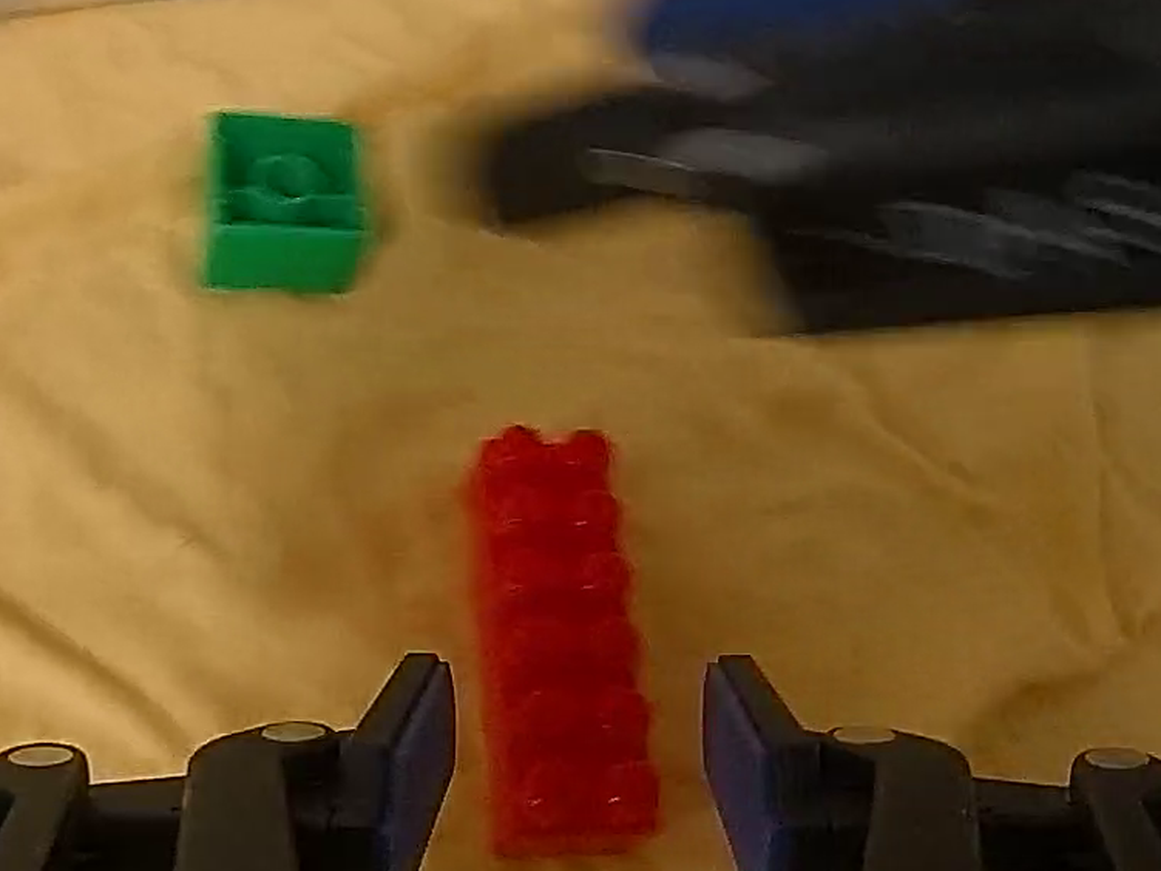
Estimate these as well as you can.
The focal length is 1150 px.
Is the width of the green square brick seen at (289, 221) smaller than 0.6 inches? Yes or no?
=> no
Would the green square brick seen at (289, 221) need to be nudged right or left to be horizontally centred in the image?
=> right
